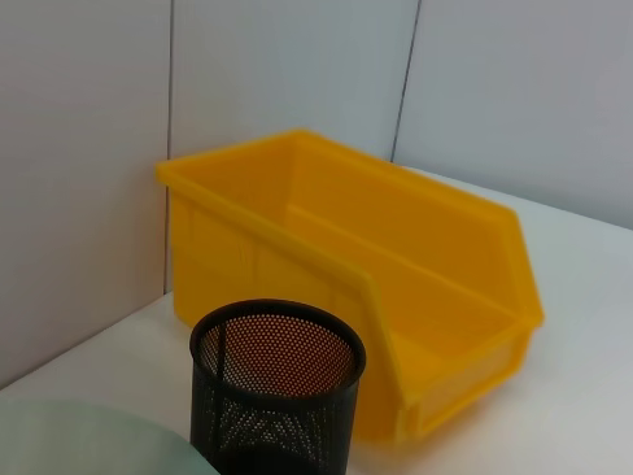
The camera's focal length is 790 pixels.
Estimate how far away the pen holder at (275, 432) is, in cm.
37.3
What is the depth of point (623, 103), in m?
0.752
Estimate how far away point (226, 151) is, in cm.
55.2
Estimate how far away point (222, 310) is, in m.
0.396
